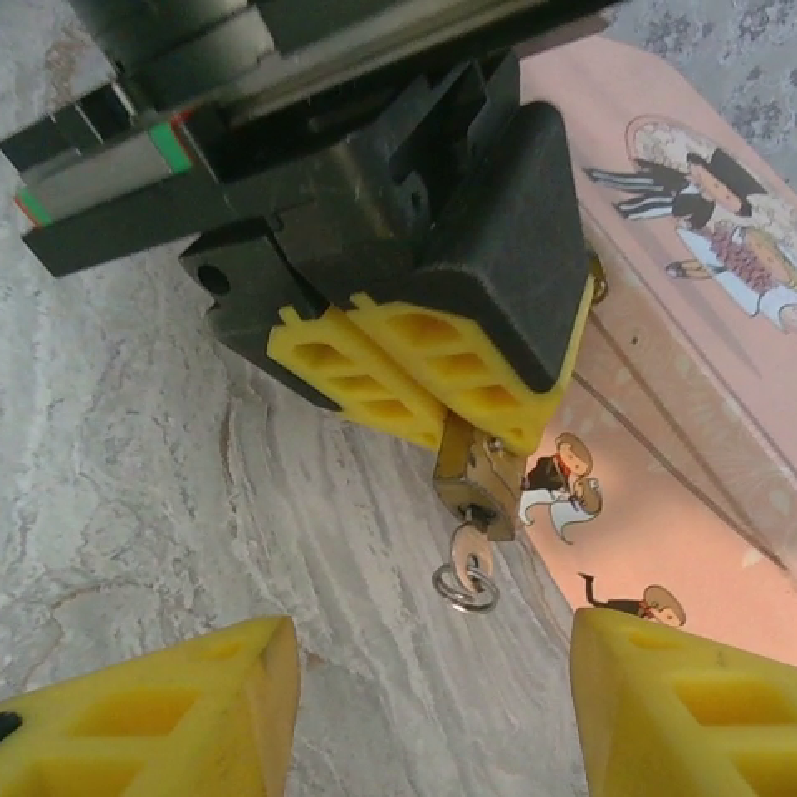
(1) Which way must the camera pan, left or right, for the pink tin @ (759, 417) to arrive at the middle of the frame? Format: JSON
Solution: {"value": "right"}
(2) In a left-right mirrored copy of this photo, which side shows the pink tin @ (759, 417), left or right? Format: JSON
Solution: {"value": "left"}
